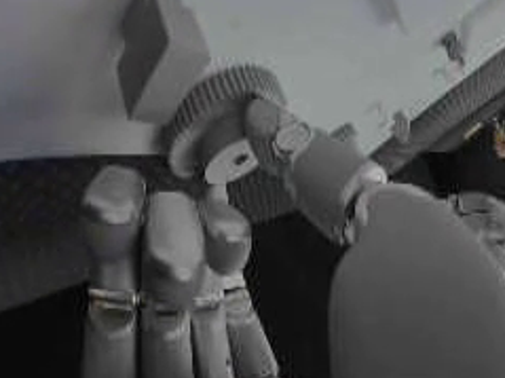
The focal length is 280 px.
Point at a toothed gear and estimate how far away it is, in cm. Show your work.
Pixel: (225, 93)
Opposite edges: (168, 151), (269, 71)
Size in the image = sqrt((269 - 168)**2 + (151 - 71)**2) = 129 px
Actual size ~ 5.0 cm
Depth = focal length * actual size / size in the image = 280 * 5.0 / 129 = 10.9 cm
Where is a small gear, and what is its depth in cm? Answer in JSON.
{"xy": [203, 136], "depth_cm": 11.6}
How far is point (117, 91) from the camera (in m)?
0.084
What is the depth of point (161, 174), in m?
0.155
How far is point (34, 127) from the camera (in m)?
0.072
